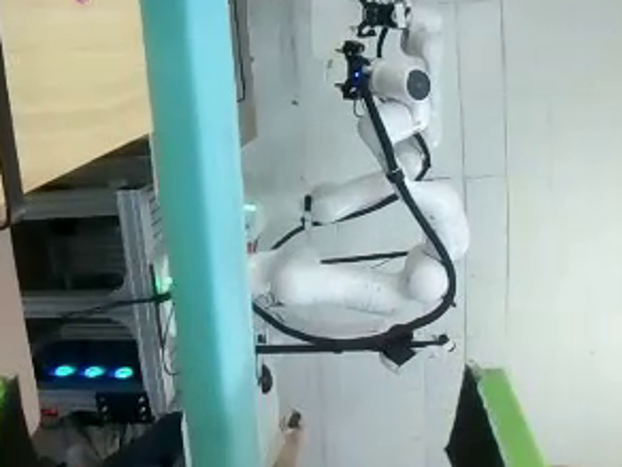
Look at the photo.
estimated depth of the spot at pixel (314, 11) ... 3.12 metres
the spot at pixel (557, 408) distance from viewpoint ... 3.62 metres
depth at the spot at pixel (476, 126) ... 3.28 metres
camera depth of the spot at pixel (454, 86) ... 3.24 metres
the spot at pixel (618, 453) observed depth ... 3.64 metres
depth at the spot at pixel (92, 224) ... 2.46 metres
